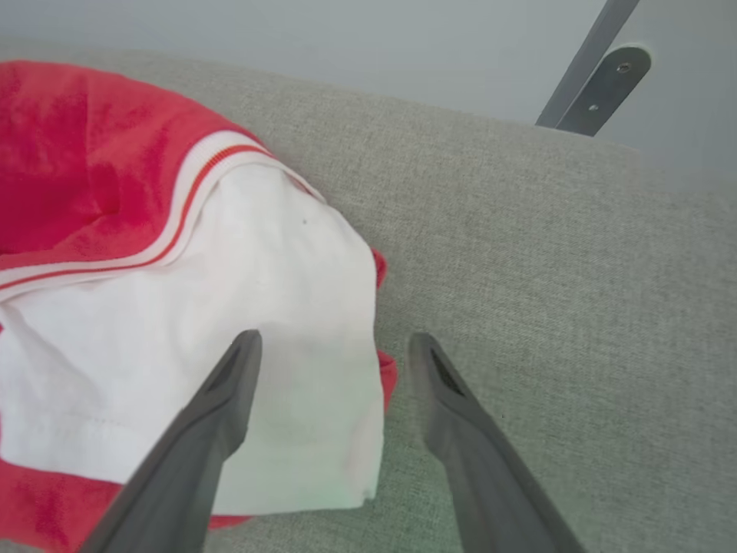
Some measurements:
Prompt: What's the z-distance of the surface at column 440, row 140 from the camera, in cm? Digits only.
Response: 20.1

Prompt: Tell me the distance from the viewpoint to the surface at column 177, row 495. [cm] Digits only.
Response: 6.1

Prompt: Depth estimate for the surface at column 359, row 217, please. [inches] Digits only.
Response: 7.0

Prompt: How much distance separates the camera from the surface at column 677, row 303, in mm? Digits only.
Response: 174

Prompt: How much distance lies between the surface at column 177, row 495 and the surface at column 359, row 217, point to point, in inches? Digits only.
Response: 5.4

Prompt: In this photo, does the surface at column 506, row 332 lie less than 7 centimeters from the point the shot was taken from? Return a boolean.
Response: false

